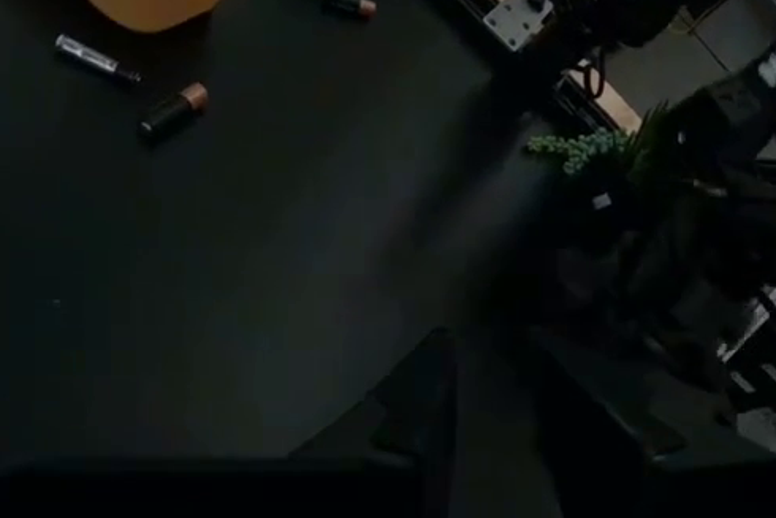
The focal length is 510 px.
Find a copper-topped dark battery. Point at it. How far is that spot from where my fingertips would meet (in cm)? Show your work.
Where the fingertips would meet: at (490, 349), depth ≈ 11.0 cm
Copper-topped dark battery: at (181, 106), depth ≈ 32.0 cm
Forward = object depth − fingertip depth = 32.0 − 11.0 = 21.0 cm
Right of the fingertips ≈ -17.5 cm
Down from the fingertips ≈ -11.5 cm
Straight-line distance = √(forward² + right² + down²) = √(21.0² + (-17.5)² + (-11.5)²) = 29.7 cm
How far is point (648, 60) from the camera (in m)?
3.042
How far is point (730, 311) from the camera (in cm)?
35.7
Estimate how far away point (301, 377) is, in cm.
30.0
